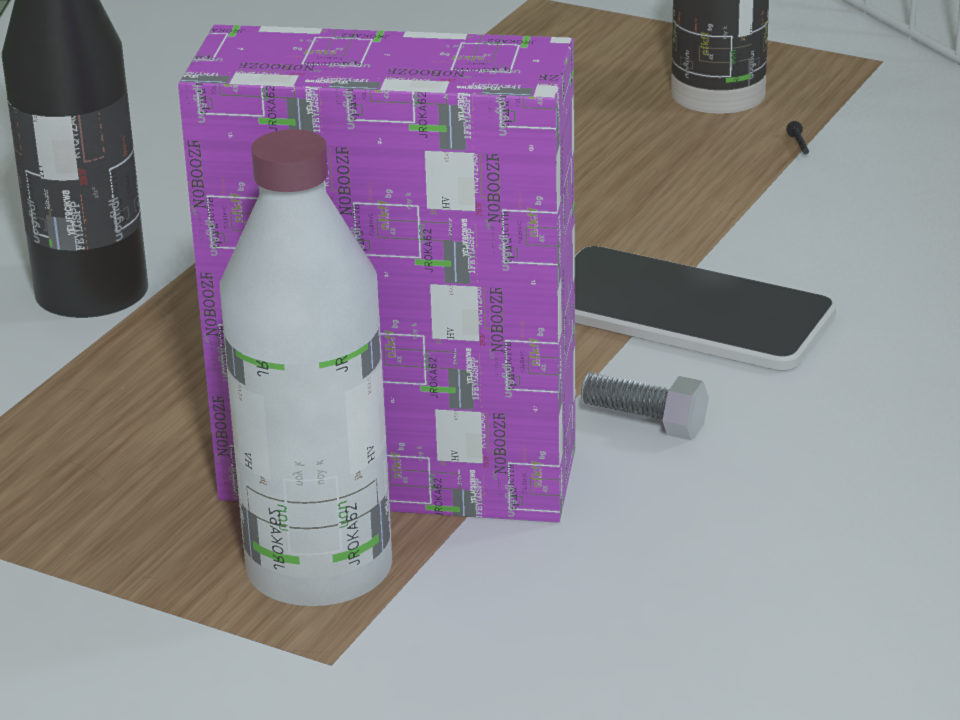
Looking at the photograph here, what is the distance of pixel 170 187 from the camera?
1.391m

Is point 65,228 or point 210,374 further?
point 65,228

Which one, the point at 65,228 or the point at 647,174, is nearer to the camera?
the point at 65,228

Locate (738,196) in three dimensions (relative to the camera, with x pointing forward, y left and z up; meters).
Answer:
(1.363, -0.144, 0.091)

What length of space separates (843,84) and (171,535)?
58.4cm

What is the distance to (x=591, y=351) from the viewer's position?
1.224m

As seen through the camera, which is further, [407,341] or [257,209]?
[407,341]

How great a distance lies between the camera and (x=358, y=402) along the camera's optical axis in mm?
1007

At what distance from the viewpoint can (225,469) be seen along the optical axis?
110.9cm

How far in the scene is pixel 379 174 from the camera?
3.340ft

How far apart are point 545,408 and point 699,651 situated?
12.8 centimetres

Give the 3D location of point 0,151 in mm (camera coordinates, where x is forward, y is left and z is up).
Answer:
(1436, 282, 123)

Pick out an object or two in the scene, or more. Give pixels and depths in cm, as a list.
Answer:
- box (432,231): 102.8 cm
- bottle (306,386): 99.2 cm

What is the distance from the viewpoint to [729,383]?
1196mm

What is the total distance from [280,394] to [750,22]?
1.771 feet

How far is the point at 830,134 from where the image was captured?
1.428 m

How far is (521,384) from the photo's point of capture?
3.483 ft

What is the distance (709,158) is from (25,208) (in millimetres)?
398
